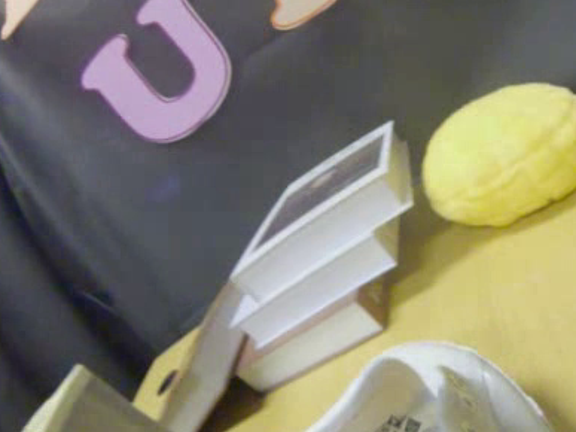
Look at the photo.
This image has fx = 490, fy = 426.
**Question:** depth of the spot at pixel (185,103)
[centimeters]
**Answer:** Depth: 94.0 cm.

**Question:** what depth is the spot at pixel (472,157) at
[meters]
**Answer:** Close to 0.385 m.

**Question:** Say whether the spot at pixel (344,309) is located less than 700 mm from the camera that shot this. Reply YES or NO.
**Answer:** YES

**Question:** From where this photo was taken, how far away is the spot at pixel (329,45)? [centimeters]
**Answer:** It's about 80.7 cm away.

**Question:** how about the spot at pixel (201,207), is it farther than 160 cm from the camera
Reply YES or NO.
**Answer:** NO

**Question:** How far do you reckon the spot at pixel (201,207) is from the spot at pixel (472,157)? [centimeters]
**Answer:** Roughly 71.4 cm in a straight line.

